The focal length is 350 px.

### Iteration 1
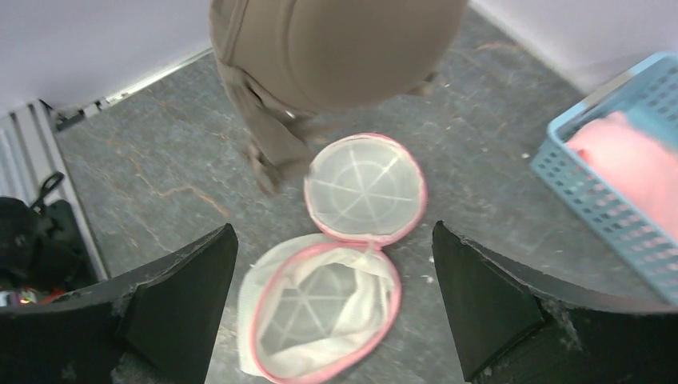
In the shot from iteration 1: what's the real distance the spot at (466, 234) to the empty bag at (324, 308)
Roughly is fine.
20 cm.

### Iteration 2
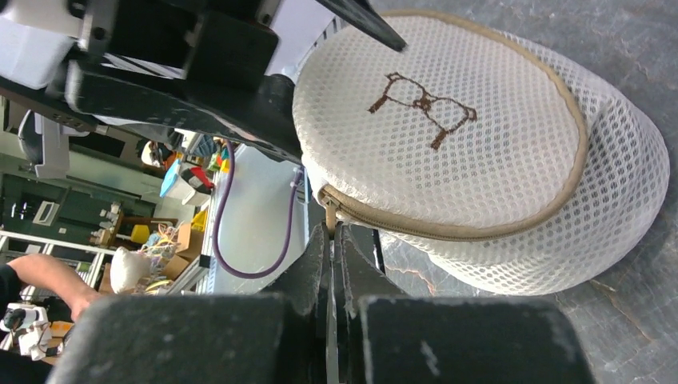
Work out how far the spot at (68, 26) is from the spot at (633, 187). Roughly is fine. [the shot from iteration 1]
80 cm.
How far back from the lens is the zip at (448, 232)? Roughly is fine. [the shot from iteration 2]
15 cm.
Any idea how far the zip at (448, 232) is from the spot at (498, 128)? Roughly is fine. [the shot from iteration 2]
6 cm.
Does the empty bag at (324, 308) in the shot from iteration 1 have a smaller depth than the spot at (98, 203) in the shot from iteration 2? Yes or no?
Yes.
